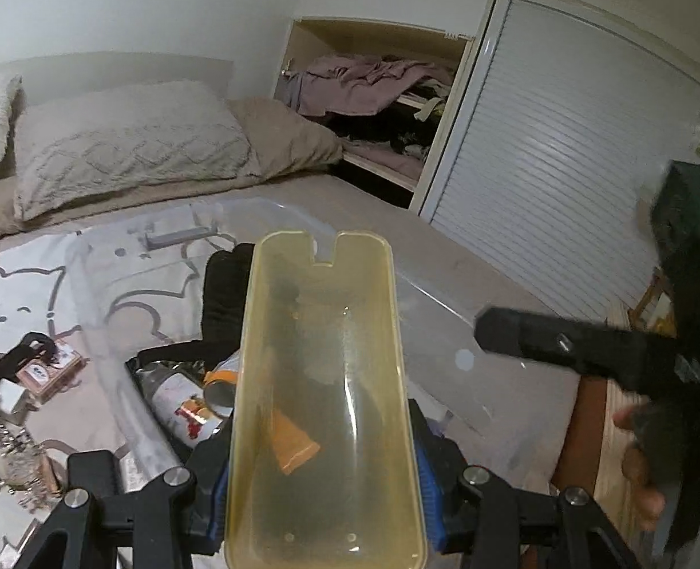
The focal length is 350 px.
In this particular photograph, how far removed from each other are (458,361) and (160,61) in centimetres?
128.5

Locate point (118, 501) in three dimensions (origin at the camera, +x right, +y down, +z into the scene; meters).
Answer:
(-0.055, 0.051, 0.058)

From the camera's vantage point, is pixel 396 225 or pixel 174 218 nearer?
pixel 174 218

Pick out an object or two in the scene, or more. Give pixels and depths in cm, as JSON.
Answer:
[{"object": "patterned sheet", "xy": [58, 293], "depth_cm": 42.8}, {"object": "translucent yellow tray", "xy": [323, 414], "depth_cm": 12.1}]

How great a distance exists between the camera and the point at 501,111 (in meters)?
0.822

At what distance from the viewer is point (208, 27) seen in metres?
0.959

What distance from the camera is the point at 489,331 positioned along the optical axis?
0.131 metres

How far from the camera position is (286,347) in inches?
5.37

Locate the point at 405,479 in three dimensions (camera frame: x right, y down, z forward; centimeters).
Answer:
(1.7, 5.6, 9.0)

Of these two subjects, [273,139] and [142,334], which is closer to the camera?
[142,334]

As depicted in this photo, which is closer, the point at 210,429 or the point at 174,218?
the point at 210,429

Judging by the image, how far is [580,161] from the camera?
2.373 ft

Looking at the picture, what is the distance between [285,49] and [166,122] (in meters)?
0.740

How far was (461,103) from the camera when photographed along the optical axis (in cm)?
88.1

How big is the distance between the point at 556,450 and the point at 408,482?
498 mm

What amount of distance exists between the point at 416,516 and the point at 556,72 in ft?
3.359

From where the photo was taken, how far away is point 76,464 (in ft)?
0.767

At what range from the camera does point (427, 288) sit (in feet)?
1.017
